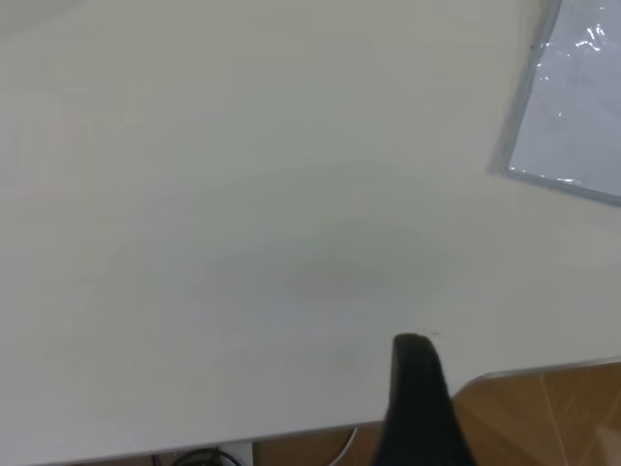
### I need to know if the bag @ column 571, row 107 is closer than 23 centimeters to the camera. Write 1 for yes and 0 for no.
0

### Quick one: depth of the spot at column 133, row 239? Answer in a sentence.
That's 52.3 centimeters.

### Looking at this photo, what's the depth of the spot at column 539, row 291? Answer in a sentence.
The camera is 48.4 centimeters from the spot at column 539, row 291.

### How far away does the spot at column 525, row 158 sit from the point where this was shot? Tell me briefly.
53.1 centimeters.

### What's the z-distance of the spot at column 81, row 88 from the camera? Answer in a sentence.
The spot at column 81, row 88 sits about 59.7 centimeters away.

### What distance is the spot at column 338, row 98 from the camera at? Tell me briefly.
Somewhere near 57.6 centimeters.

### What depth does the camera see the spot at column 25, row 155 at? Tell me briefly.
56.6 centimeters or so.

